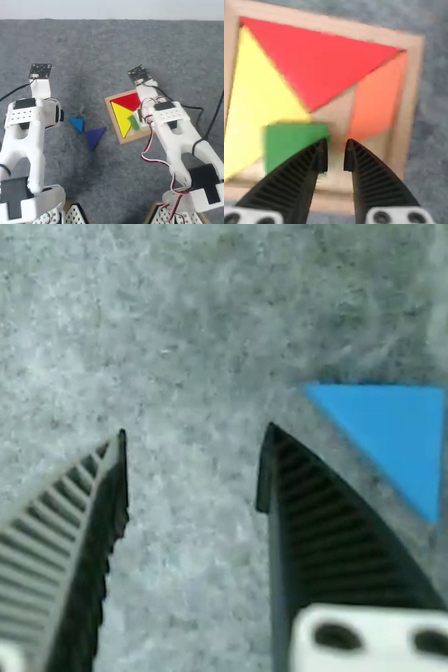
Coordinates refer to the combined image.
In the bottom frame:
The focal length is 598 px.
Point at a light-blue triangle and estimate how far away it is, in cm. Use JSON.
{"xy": [387, 430], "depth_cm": 14.0}
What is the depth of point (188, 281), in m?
0.142
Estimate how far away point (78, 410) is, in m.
0.147
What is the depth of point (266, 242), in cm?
14.1
